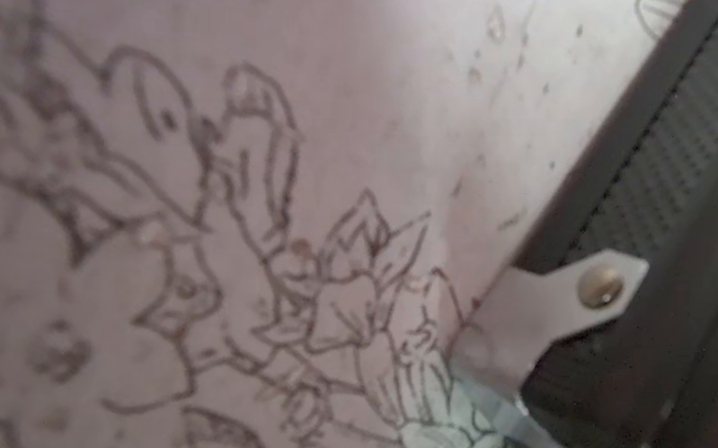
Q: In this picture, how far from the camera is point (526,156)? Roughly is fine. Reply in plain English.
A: Relative to the camera, point (526,156) sits at a depth of 8 cm.
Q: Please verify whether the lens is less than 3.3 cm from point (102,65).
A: no
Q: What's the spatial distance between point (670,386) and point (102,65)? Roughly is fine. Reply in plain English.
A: The distance of point (670,386) from point (102,65) is about 6 cm.
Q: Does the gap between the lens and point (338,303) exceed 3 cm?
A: yes
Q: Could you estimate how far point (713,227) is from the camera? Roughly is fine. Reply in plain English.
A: Looking through the camera, point (713,227) is about 7 cm away.
